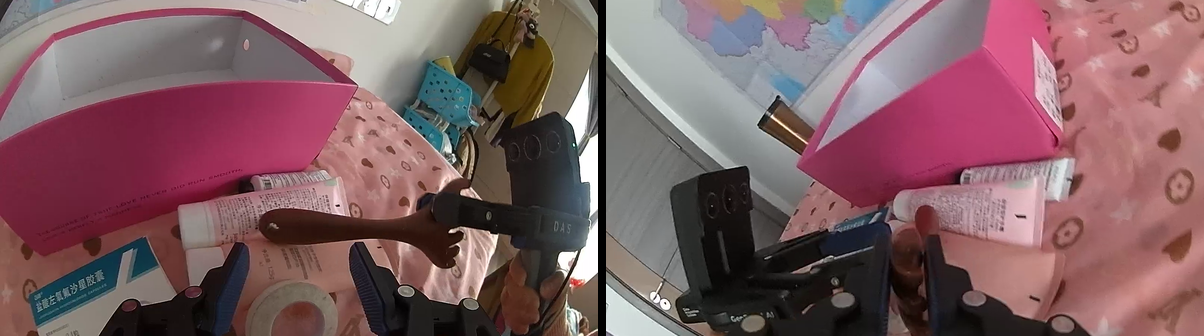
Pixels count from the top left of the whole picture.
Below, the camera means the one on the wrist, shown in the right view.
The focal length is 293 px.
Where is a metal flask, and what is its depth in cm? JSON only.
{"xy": [785, 125], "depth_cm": 59.2}
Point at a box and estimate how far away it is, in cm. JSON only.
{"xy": [947, 109], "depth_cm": 19.7}
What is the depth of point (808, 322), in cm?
6.7
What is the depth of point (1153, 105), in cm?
14.4
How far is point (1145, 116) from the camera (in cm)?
14.4
